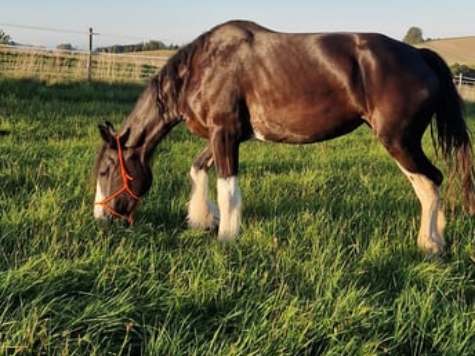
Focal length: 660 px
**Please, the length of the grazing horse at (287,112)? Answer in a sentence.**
The span of the grazing horse at (287,112) along its longest direction is 2.50 metres.

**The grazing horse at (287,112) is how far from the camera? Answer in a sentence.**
Seen from the camera, the grazing horse at (287,112) lies at a depth of 4.52 metres.

